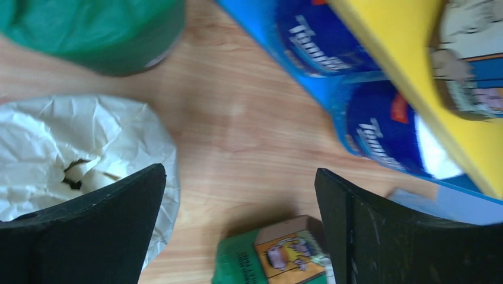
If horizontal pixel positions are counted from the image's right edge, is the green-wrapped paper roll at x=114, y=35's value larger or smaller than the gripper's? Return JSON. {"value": "larger"}
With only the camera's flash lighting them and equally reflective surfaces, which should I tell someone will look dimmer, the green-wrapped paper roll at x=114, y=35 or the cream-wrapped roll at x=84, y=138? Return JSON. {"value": "the cream-wrapped roll"}
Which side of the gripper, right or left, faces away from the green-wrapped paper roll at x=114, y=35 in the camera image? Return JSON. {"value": "right"}
